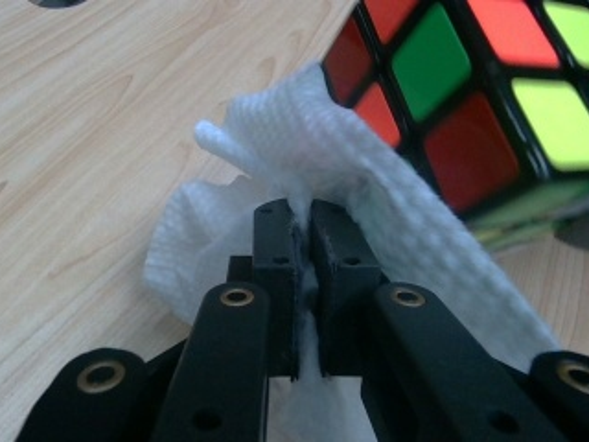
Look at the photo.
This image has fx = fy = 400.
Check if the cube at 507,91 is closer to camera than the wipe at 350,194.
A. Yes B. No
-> A
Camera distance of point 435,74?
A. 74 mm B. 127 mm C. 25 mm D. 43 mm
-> A
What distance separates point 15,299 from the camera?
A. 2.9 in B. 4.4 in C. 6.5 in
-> C
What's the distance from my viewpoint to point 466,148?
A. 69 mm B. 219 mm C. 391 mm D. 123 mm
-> A
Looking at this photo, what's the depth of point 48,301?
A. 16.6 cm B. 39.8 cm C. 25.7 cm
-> A
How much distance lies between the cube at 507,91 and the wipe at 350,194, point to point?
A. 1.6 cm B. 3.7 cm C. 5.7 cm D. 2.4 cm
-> B
